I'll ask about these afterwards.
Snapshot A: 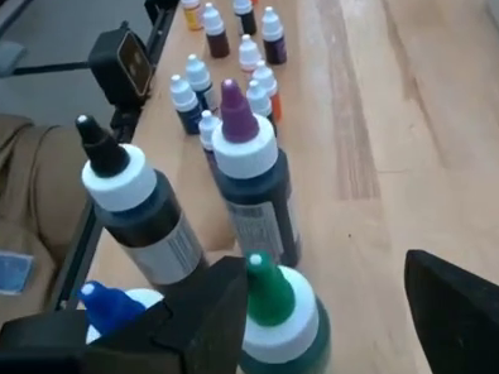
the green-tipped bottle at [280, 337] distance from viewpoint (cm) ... 11.8
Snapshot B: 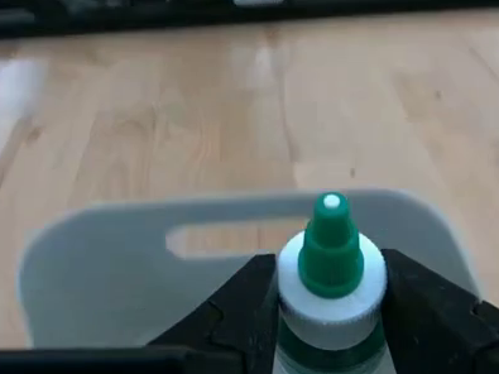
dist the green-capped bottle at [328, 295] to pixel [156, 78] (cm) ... 30.1
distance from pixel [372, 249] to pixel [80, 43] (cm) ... 39.3
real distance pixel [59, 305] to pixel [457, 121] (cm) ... 27.5
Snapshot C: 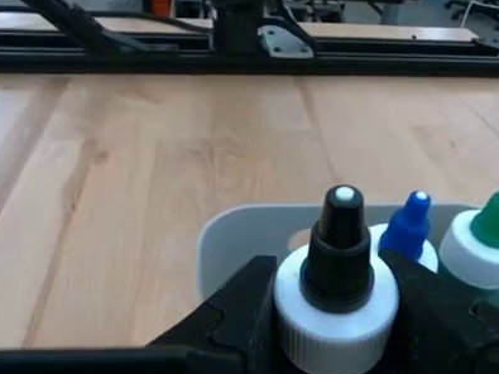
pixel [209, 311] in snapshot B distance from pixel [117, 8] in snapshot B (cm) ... 40.7
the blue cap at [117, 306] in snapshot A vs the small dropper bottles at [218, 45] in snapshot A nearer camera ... blue cap
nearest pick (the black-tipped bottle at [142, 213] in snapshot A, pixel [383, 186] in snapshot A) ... black-tipped bottle at [142, 213] in snapshot A
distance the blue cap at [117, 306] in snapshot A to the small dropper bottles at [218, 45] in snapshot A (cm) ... 32.0
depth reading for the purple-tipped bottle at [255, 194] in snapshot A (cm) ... 18.0
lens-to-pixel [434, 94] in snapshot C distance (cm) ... 44.4
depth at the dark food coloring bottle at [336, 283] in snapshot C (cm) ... 7.8
